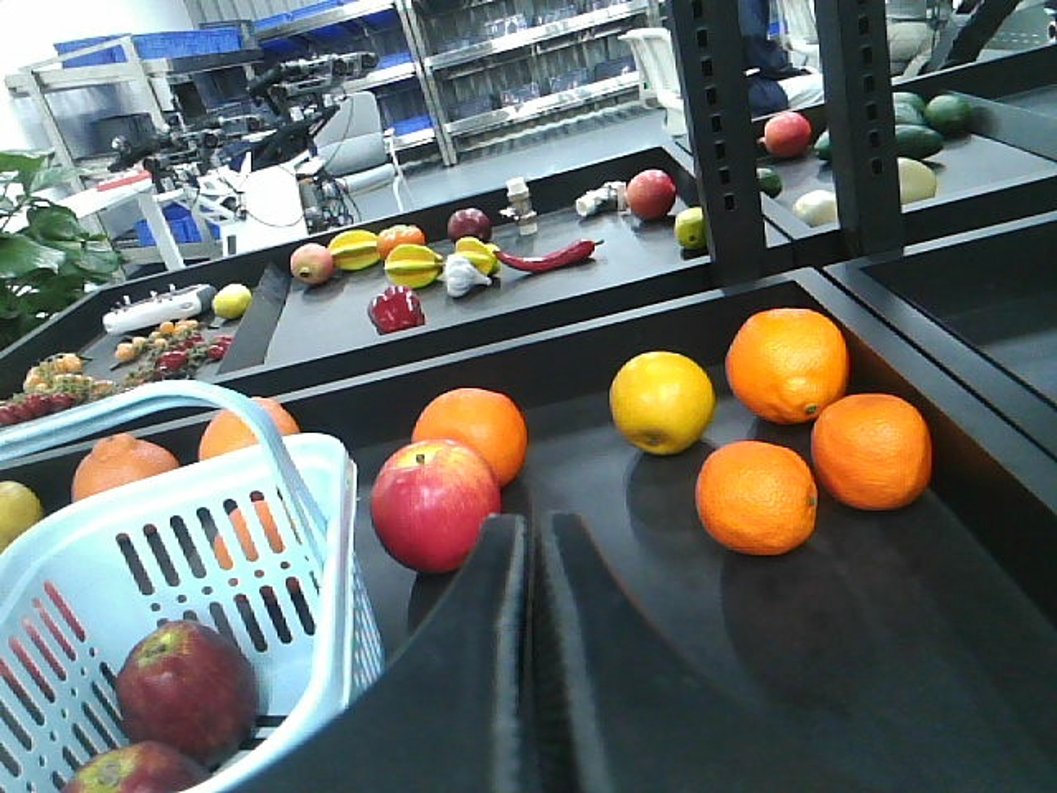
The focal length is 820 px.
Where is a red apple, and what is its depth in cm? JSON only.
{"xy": [435, 491], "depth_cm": 57.5}
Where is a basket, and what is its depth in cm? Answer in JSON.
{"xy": [123, 562], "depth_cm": 50.8}
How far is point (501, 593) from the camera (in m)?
0.09
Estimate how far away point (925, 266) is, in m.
0.76
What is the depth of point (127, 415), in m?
0.33
